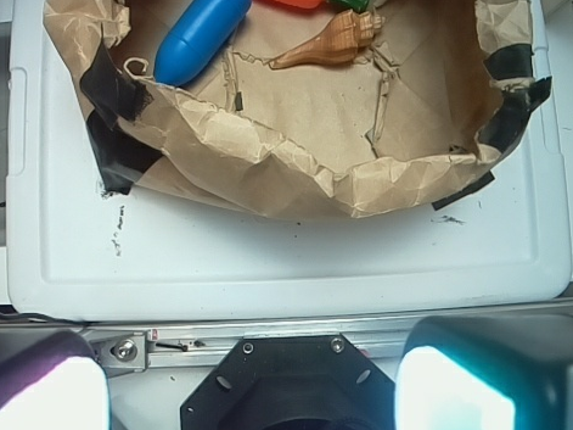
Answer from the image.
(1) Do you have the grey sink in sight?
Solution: nope
(2) Can the camera see the paper basin right now?
Solution: yep
(3) For this image, is the camera closer to the spot at pixel x=252, y=195 or not, when compared with the spot at pixel x=456, y=72?
Solution: yep
(4) how about the spot at pixel x=197, y=124, is it farther than 8 cm from the camera
Solution: yep
